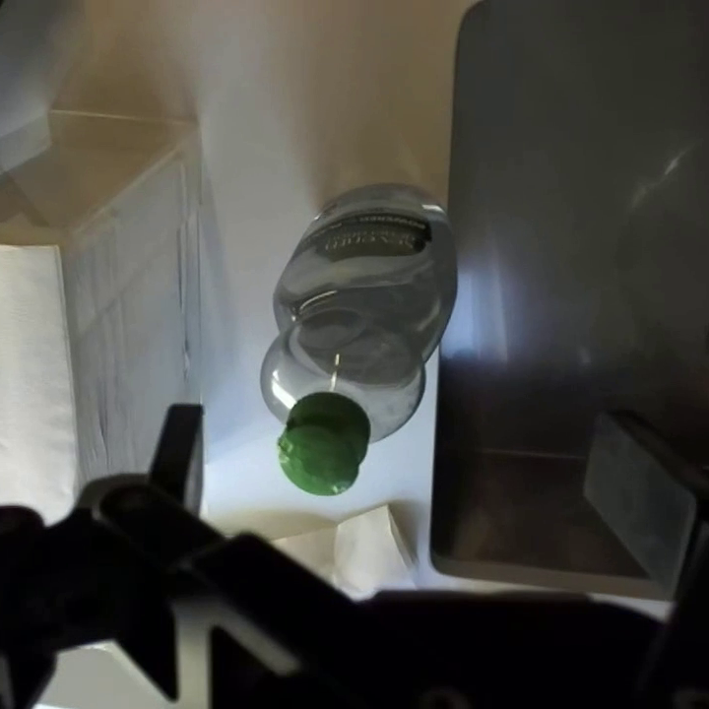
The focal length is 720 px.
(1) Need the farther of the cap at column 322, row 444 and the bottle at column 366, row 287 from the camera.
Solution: the bottle
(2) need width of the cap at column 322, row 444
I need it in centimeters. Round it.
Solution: 3 cm
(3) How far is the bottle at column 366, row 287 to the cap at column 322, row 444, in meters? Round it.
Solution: 0.09 m
